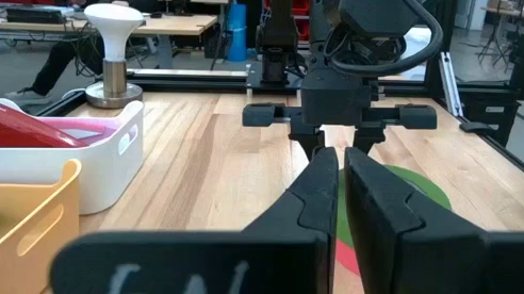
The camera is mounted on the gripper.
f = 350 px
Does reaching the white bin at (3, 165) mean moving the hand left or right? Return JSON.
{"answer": "left"}
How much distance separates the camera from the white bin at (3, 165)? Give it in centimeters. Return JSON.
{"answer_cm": 31.9}
